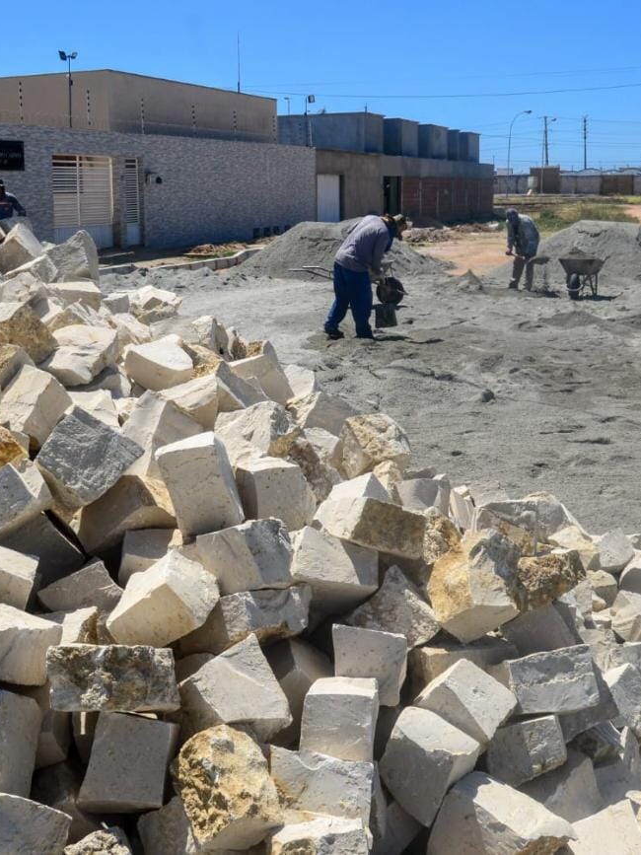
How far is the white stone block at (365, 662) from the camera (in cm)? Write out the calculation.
Endpoints: (382, 631), (382, 706)
Physical span: about 21.4 cm
Span in pixels = 706 - 631 = 75 px
Focal length: about 1040 px
Distance from the camera = focal length * physical span / span in pixels = 1040 * 21.4 / 75 = 296.7 cm
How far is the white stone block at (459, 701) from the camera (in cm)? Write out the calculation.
Endpoints: (435, 677), (501, 724)
Physical span: about 22.9 cm
Span in pixels = sqrt((501 - 435)^2 + (724 - 677)^2) = 81 px
Distance from the camera = focal length * physical span / span in pixels = 1040 * 22.9 / 81 = 294.0 cm
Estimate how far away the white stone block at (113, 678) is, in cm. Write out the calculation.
Endpoints: (47, 681), (177, 682)
Physical span: about 31.7 cm
Span in pixels = sqrt((177 - 47)^2 + (682 - 681)^2) = 130 px
Distance from the camera = focal length * physical span / span in pixels = 1040 * 31.7 / 130 = 253.6 cm
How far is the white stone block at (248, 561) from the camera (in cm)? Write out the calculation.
Endpoints: (190, 546), (291, 546)
Physical span: about 29.1 cm
Span in pixels = 291 - 190 = 101 px
Distance from the camera = focal length * physical span / span in pixels = 1040 * 29.1 / 101 = 299.6 cm
